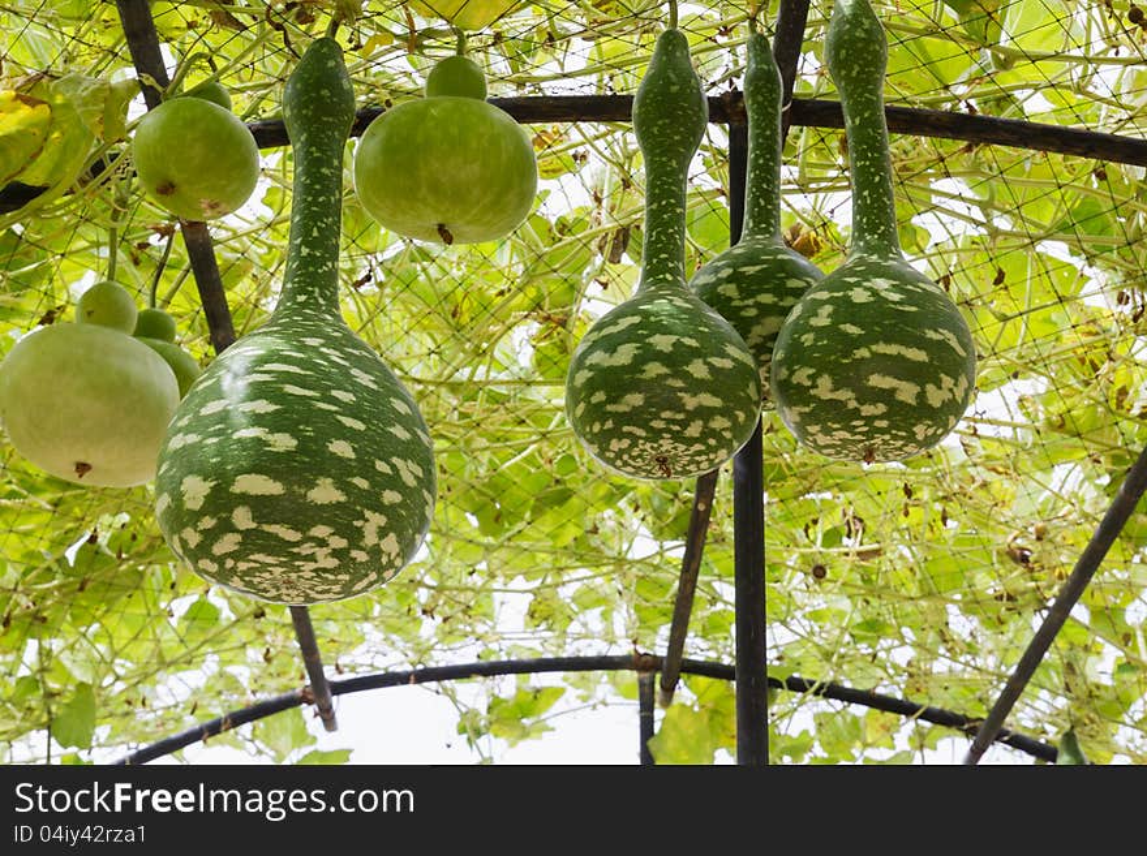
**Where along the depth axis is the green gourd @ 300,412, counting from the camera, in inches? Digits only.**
43.1

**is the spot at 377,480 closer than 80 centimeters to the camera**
no

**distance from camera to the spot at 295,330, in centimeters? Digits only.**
117.2

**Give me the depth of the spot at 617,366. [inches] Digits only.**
48.4

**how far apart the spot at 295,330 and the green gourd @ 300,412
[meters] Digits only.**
0.099

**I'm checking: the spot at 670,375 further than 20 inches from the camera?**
yes

